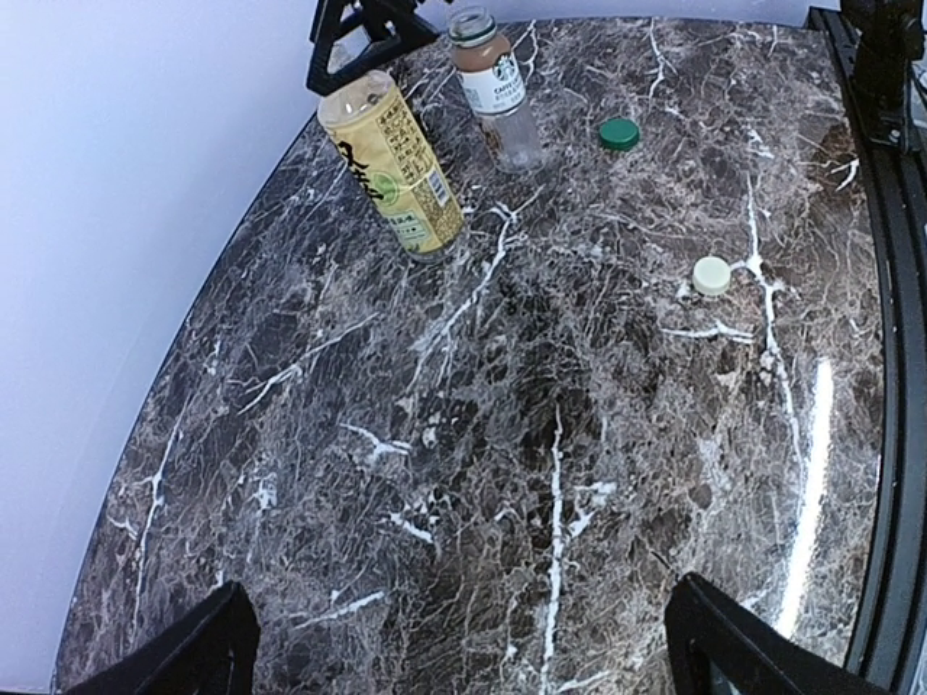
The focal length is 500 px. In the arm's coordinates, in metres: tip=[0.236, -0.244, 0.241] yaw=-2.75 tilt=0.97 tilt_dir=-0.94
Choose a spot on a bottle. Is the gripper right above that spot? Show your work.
Bottle: pixel (484, 61)
Going straight down, the gripper lands at: (579, 599)
Offset right in the picture ≈ -0.005 m
Offset up in the picture ≈ 0.379 m
Picture right, in the arm's axes = (cos(yaw), sin(yaw)) = (cos(-2.75), sin(-2.75)) = (-0.924, -0.382)
Picture up, in the arm's axes = (-sin(yaw), cos(yaw)) = (0.382, -0.924)
Move = offset right · picture right + offset up · picture up = -0.005 · (-0.924, -0.382) + 0.379 · (0.382, -0.924) = (0.149, -0.348) m
New position = tip + move = (0.236, -0.244) + (0.149, -0.348) = (0.385, -0.592) m
Distance to move = √(0.149² + (-0.348)²) = 0.379 m
Lined up (within 0.02 m)? 0.379 ≥ 0.02, so no
